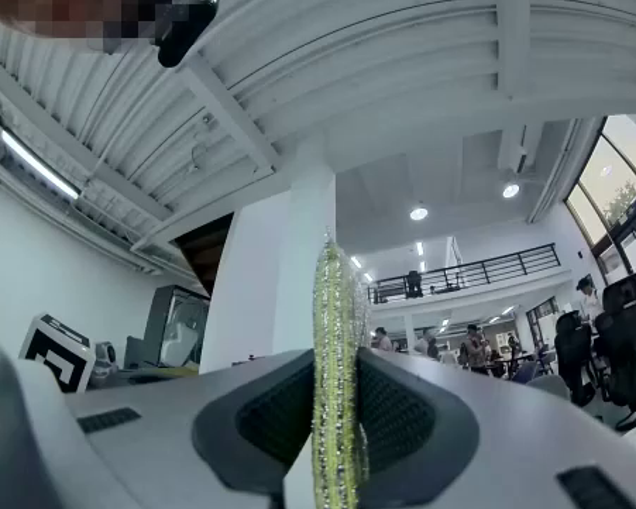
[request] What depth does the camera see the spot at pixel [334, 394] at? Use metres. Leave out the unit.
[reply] 0.08
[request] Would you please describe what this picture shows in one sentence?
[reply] A wide-angle view from a gripper camera shows a glittery yellow-green and silver item held upright between two dark gripper pads, inside a large white room with people, office chairs and a balcony in the background.
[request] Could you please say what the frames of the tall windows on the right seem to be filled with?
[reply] They seem to be filled with clear glass.
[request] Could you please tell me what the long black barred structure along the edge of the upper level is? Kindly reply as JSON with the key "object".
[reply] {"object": "railing"}
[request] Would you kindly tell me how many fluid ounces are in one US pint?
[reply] 16 US fluid ounces
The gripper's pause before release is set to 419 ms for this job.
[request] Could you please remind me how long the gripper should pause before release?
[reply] 419 ms
